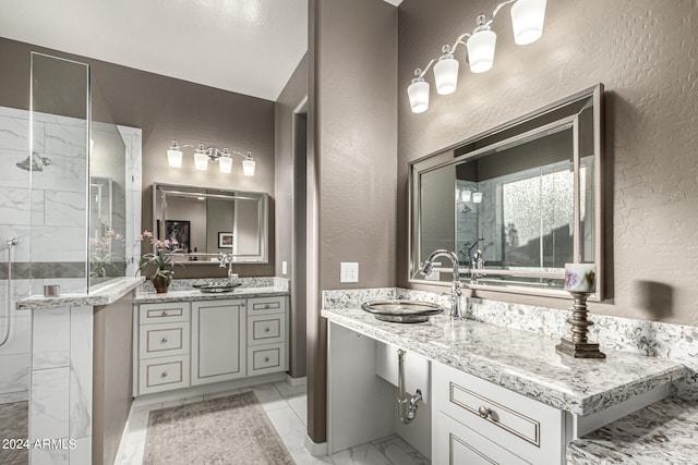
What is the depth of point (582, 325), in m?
0.979
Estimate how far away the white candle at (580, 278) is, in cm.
96.1
